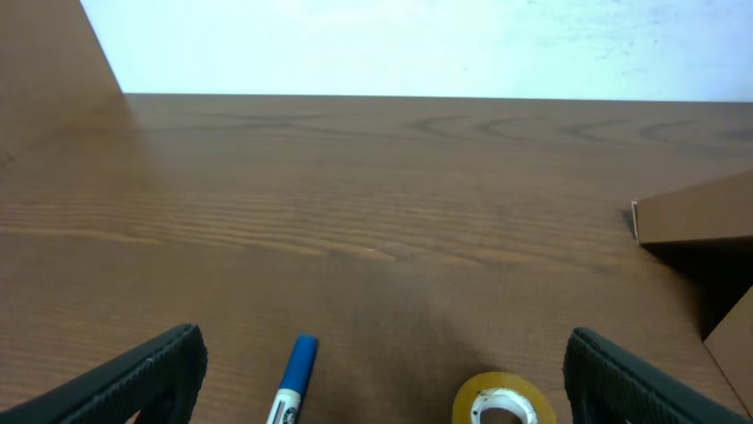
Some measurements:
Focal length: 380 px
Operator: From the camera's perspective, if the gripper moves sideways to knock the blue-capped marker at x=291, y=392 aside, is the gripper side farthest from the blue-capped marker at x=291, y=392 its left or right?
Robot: right
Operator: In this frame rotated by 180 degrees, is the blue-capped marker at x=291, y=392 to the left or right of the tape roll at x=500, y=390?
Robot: right
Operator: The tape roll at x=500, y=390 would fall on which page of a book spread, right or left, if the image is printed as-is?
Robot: right
